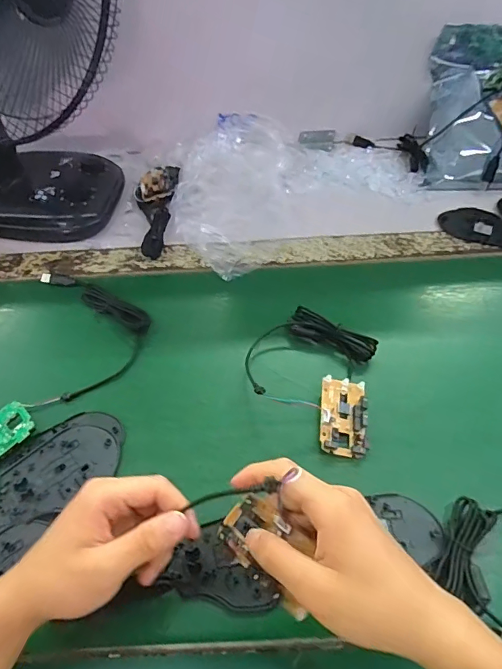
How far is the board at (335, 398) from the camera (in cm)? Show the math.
Edge pixels: (322, 315), (323, 452)
True size: about 14.4 cm
Size in pixels = sqrt((323 - 322)^2 + (452 - 315)^2) = 137 px
Focal length: about 450 px
Distance = focal length * true size / size in pixels = 450 * 14.4 / 137 = 47.3 cm
